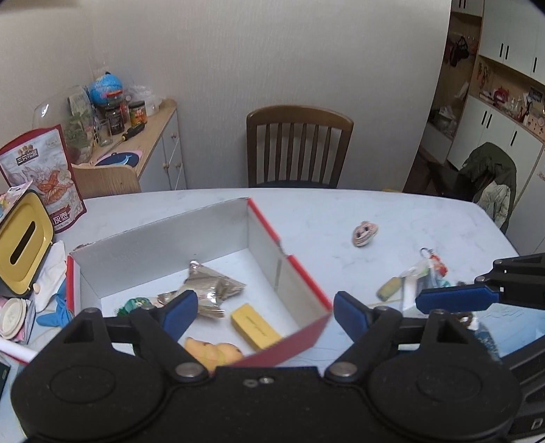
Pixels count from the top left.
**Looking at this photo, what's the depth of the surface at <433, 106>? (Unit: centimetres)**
248.3

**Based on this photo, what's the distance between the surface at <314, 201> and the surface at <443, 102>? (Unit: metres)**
2.947

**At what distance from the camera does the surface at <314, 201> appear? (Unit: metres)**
0.579

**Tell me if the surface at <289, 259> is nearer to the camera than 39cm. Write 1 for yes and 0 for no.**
1

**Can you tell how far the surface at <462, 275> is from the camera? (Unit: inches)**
17.3

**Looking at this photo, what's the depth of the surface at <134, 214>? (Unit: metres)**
0.505

